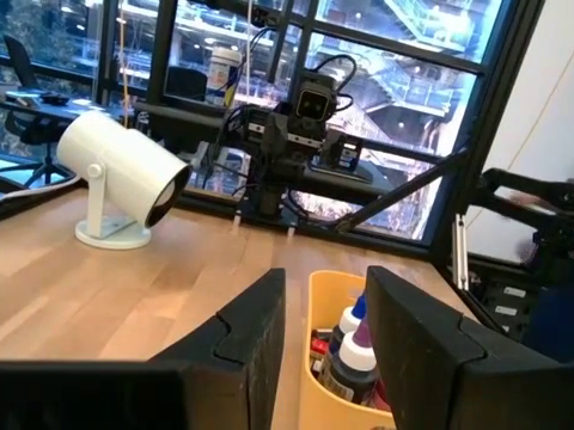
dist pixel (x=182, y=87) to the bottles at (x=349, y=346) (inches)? 51.7 inches
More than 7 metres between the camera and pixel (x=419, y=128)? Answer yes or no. no
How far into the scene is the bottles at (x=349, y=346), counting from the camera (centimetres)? 26.9 centimetres
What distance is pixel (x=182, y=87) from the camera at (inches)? 54.7 inches
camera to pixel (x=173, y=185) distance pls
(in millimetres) 568 millimetres
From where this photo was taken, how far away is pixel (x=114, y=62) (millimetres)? 3355 millimetres
